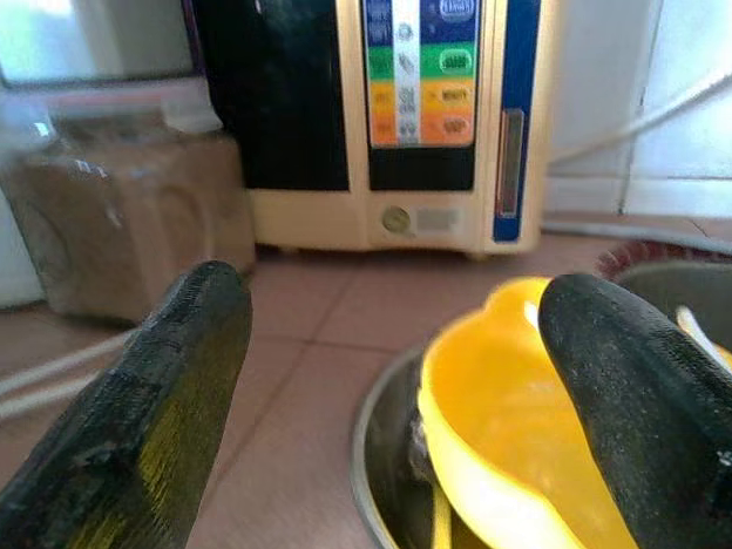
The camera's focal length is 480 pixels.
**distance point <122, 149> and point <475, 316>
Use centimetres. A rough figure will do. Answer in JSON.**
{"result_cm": 20}

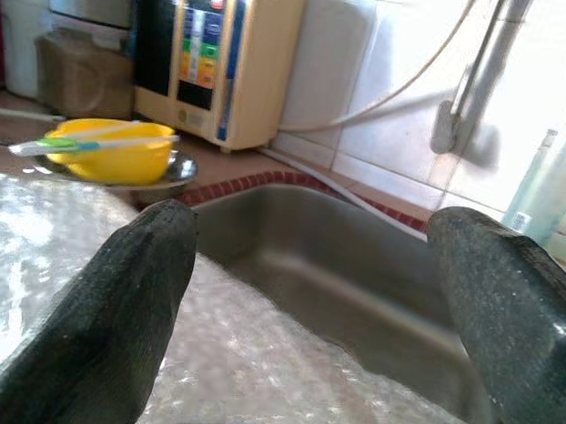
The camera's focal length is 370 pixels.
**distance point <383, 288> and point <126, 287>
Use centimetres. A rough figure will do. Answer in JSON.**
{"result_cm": 51}

